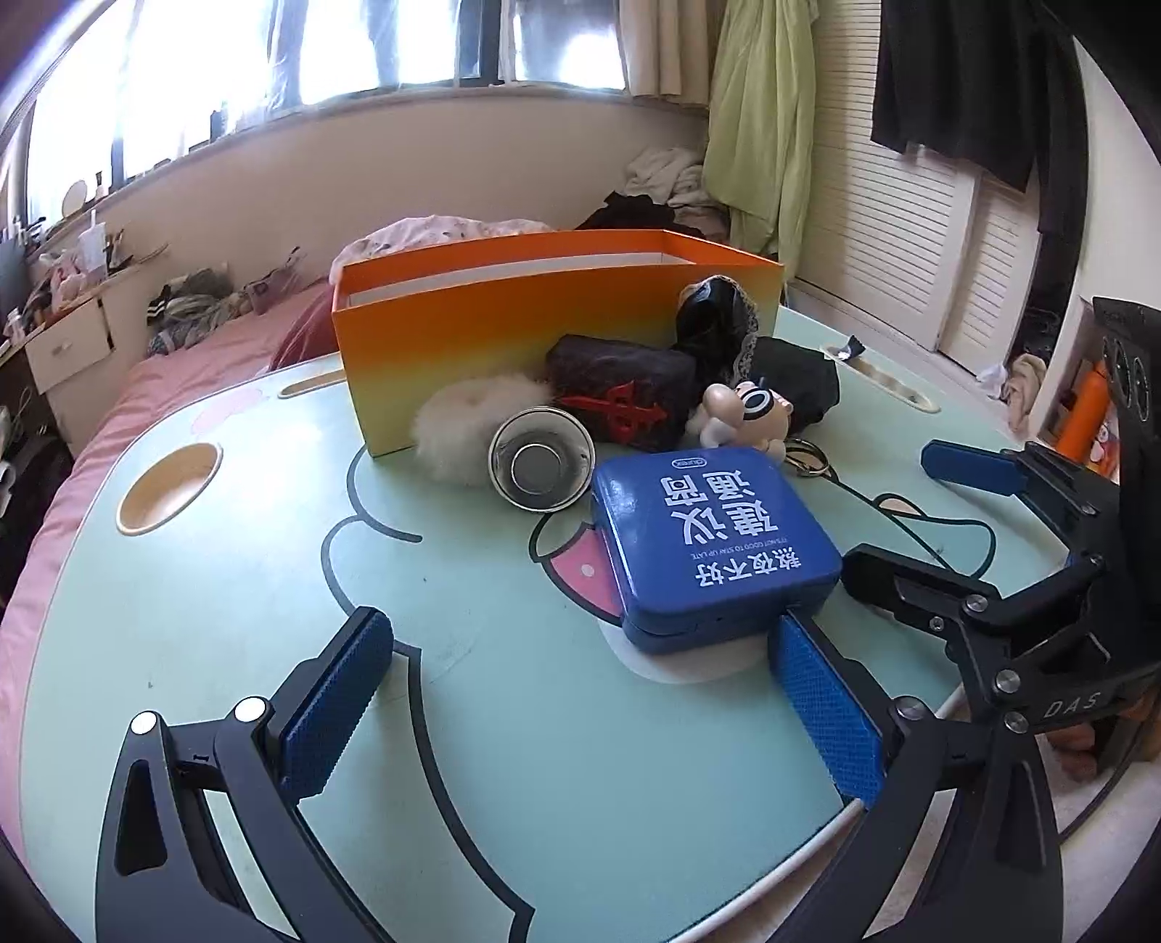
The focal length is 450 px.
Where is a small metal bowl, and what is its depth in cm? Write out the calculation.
Location: (541, 461)
Edge pixels: (527, 511), (554, 408)
Span in the image = √((554 - 527)² + (511 - 408)²) = 106 px
Real span ≈ 3.7 cm
Distance from the camera = focal length × real span / span in the image = 450 × 3.7 / 106 = 15.7 cm
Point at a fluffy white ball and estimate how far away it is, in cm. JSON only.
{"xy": [465, 429], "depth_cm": 15.0}
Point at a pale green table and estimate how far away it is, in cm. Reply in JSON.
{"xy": [218, 581], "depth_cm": 12.5}
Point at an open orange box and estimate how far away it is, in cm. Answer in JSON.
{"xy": [509, 327], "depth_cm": 17.2}
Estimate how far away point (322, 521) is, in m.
0.15
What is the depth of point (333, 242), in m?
1.06
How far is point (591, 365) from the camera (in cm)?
16.8
